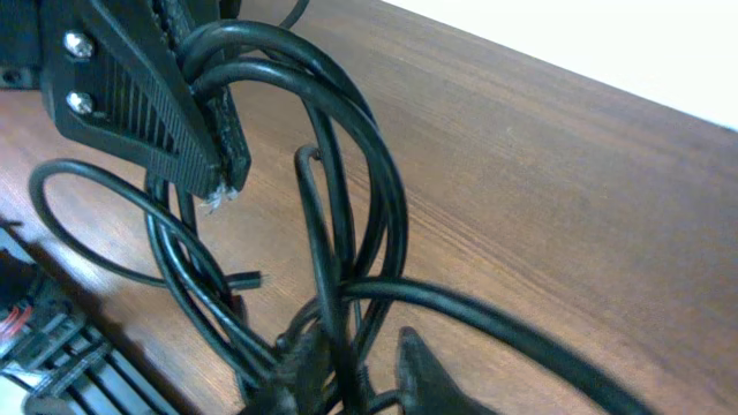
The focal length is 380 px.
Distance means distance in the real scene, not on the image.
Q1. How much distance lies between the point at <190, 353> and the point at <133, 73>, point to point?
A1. 14.9 inches.

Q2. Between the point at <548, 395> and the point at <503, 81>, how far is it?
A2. 19.2 inches.

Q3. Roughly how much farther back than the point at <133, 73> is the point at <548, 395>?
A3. 10.4 inches.

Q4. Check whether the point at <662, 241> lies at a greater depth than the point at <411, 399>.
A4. Yes.

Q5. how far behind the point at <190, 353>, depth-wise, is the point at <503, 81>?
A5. 9.1 inches.

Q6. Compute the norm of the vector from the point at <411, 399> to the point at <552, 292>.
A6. 16.7 inches.

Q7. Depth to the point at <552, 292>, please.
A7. 17.1 inches.

